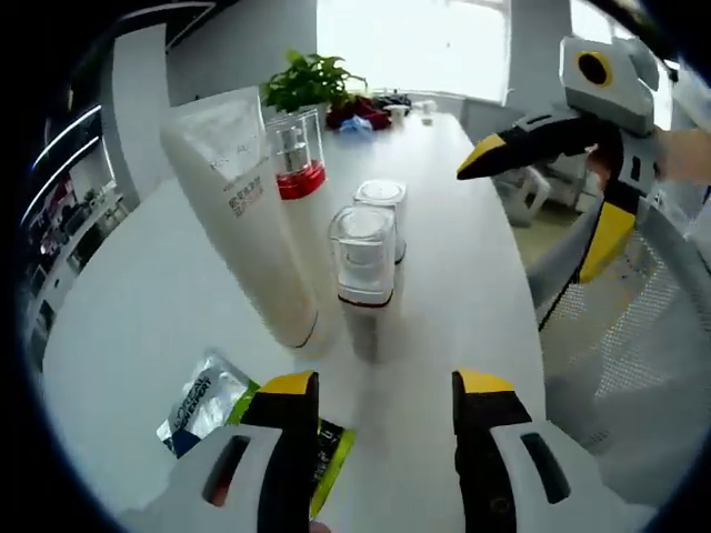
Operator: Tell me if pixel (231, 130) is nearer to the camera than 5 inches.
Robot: yes
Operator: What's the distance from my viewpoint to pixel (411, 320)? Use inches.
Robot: 8.2 inches
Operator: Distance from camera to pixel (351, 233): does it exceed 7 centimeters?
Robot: yes
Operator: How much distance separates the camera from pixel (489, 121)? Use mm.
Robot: 1017 millimeters
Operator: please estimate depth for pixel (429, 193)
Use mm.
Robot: 379 millimeters
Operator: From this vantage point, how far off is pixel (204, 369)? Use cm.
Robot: 16.0 centimeters
